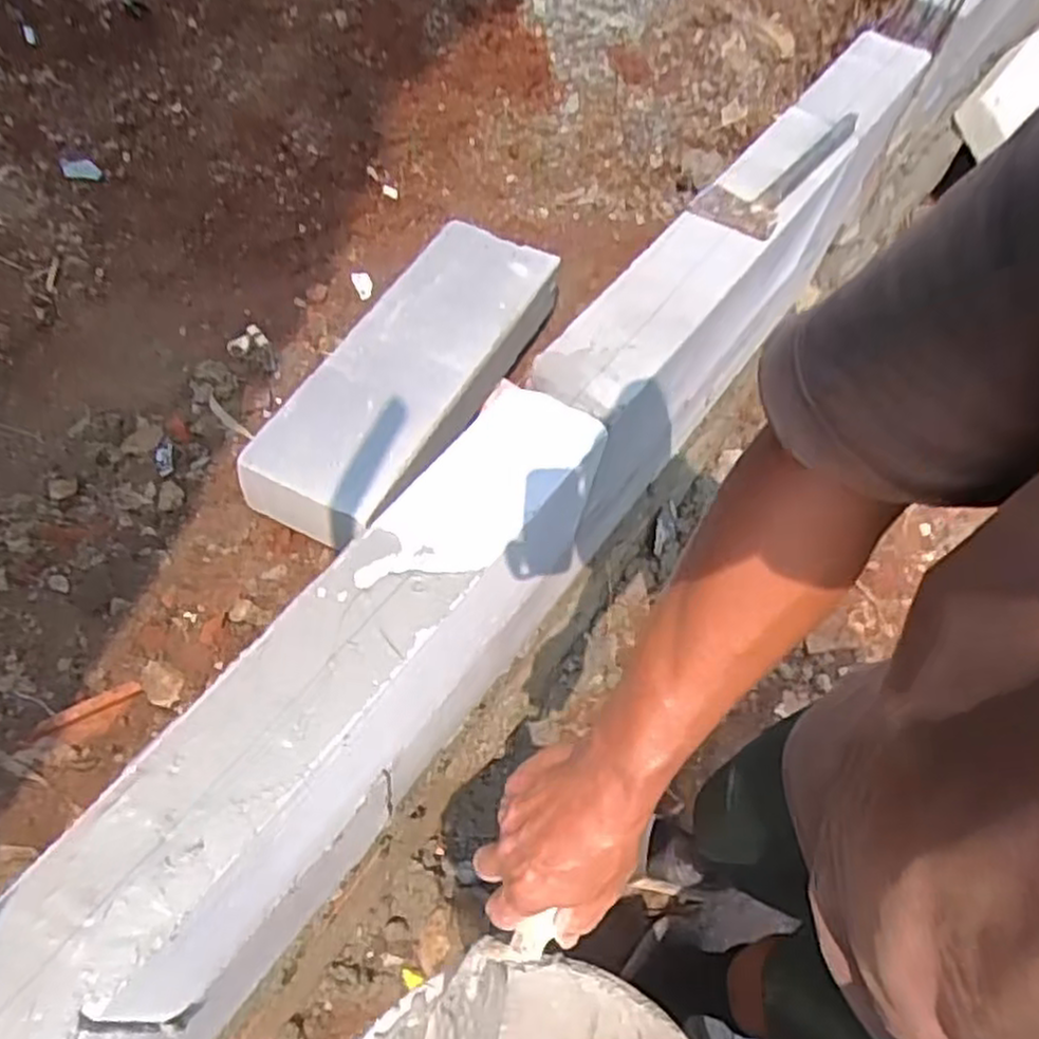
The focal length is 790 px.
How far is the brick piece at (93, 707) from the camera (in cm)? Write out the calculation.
Edge pixels: (29, 740), (141, 694)
Real size ≈ 15.0 cm
Apparent size = √((141 - 29)² + (740 - 694)²) = 121 px
Distance from the camera = focal length · real size / apparent size = 790 · 15.0 / 121 = 97.9 cm
